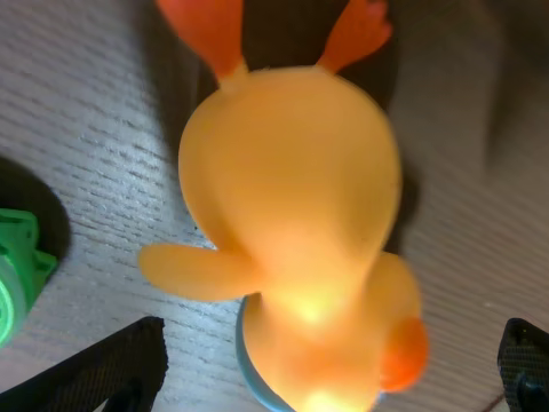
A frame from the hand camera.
TCP vertical move in camera frame for the green round toy at [6, 269]	up
up-down alignment to the orange duck toy at [291, 167], tool frame	up by 4.6 cm
L/R of the green round toy at [6, 269] w.r.t. gripper	left
the green round toy at [6, 269] forward offset from fingertips along the tool axis	0.8 cm
